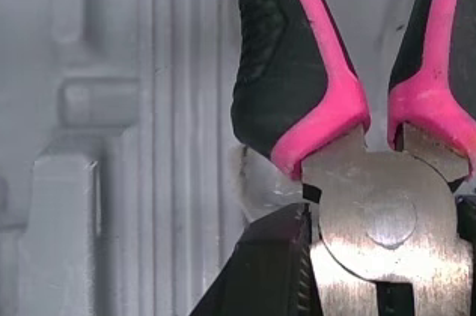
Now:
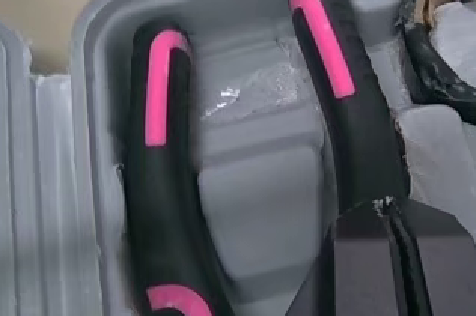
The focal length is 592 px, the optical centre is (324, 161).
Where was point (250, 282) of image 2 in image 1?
hidden
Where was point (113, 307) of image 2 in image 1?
[222, 42]
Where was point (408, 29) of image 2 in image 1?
out of view
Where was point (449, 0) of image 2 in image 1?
out of view
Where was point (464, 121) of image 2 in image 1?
out of view
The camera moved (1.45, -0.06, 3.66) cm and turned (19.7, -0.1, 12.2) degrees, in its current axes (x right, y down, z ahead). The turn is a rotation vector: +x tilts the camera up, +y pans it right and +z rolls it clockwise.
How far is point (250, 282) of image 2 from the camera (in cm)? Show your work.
In image 1: hidden, so can't triangulate
Depth by eye ≈ 12.1 cm
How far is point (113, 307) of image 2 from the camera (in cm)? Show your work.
In image 1: (222, 42)
Lens distortion: small
Without the rotation = (222, 42) rotated by (-19.7, 0.1, -12.2) degrees = (222, 270)
Parallax in x = 222 - 113 = 109 px
Pixels from centre = 222 - 324 = -102 px
Depth = (focal length · move right - pixels from centre · move ahead) / parallax = (592 · 1.45 - (-102) · 3.66) / 109 = (858.4 - (-373.32)) / 109 = 1231.72 / 109 = 11.3 cm
